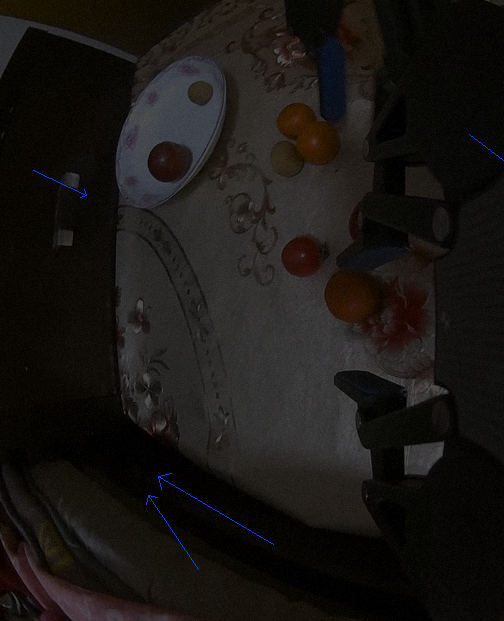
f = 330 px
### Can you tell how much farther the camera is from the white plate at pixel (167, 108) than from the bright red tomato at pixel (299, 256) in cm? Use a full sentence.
The depth offset of the white plate at pixel (167, 108) relative to the bright red tomato at pixel (299, 256) is 11.4 centimeters.

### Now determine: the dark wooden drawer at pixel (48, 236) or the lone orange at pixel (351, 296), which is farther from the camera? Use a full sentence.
When the dark wooden drawer at pixel (48, 236) and the lone orange at pixel (351, 296) are compared by camera distance, the farther is the dark wooden drawer.

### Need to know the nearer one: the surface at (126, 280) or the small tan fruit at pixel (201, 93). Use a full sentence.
Between the surface at (126, 280) and the small tan fruit at pixel (201, 93), the one that comes first in depth is the small tan fruit at pixel (201, 93).

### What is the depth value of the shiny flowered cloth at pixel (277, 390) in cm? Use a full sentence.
The camera is separated from the shiny flowered cloth at pixel (277, 390) by 24.8 centimeters.

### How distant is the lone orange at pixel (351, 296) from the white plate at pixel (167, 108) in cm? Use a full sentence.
The white plate at pixel (167, 108) and the lone orange at pixel (351, 296) are 31.4 centimeters apart.

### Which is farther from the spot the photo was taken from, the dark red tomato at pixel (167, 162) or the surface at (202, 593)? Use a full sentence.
When the dark red tomato at pixel (167, 162) and the surface at (202, 593) are compared by camera distance, the farther is the dark red tomato at pixel (167, 162).

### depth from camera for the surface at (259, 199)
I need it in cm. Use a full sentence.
From where the picture was taken, the surface at (259, 199) is about 26.4 centimeters away.

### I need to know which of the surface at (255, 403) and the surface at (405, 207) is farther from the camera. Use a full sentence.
Between the surface at (255, 403) and the surface at (405, 207), the greater distance from the camera belongs to the surface at (255, 403).

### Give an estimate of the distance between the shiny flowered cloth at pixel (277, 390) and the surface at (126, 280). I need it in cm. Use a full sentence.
The vector from the shiny flowered cloth at pixel (277, 390) to the surface at (126, 280) has a length of 23.1 centimeters.

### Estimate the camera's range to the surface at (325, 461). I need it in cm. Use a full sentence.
The distance between the lens and the surface at (325, 461) is 21.4 centimeters.

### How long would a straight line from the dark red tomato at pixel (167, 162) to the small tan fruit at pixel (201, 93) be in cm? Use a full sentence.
The dark red tomato at pixel (167, 162) and the small tan fruit at pixel (201, 93) sit about 8.3 centimeters from each other.

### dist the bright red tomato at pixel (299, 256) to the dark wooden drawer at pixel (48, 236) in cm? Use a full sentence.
distance from the bright red tomato at pixel (299, 256) to the dark wooden drawer at pixel (48, 236) is roughly 28.6 centimeters

